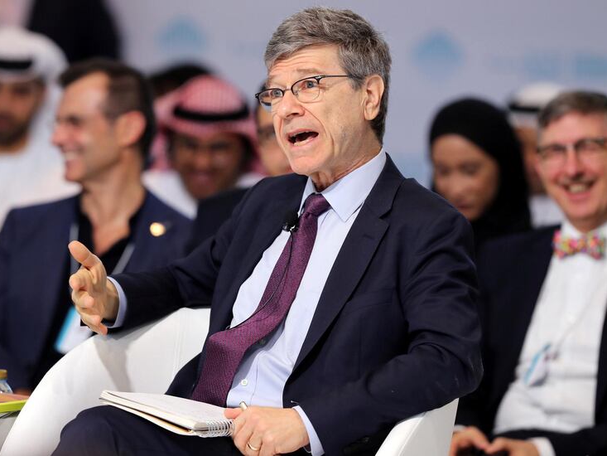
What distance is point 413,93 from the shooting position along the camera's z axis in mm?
11173

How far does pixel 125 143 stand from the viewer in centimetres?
919

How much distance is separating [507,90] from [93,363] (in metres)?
5.91

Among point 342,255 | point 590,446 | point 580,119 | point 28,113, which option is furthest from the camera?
point 28,113

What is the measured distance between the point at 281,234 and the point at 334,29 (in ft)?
2.16

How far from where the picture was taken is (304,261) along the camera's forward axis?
523cm

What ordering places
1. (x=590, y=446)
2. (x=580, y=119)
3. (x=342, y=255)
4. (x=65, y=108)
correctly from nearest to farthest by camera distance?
(x=342, y=255) → (x=590, y=446) → (x=580, y=119) → (x=65, y=108)

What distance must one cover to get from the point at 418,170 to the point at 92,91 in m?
2.55

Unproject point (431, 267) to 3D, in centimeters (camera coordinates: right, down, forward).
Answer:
(32, 10, 482)

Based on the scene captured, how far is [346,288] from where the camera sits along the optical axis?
194 inches

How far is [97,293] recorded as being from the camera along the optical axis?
17.1 ft

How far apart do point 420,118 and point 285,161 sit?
2.58m

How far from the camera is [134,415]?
4.82 m

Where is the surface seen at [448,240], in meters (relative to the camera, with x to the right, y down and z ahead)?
(0.36, 0.03, 4.89)

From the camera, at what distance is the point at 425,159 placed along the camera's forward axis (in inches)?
436

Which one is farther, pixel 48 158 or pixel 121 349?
pixel 48 158

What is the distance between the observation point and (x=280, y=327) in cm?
516

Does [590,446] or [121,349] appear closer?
[121,349]

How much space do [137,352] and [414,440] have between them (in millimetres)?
1279

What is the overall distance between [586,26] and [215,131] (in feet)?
7.51

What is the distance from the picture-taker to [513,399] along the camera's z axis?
7189mm

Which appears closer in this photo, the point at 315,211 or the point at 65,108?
the point at 315,211

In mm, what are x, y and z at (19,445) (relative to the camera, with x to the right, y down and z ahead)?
(-708, 541, 4881)
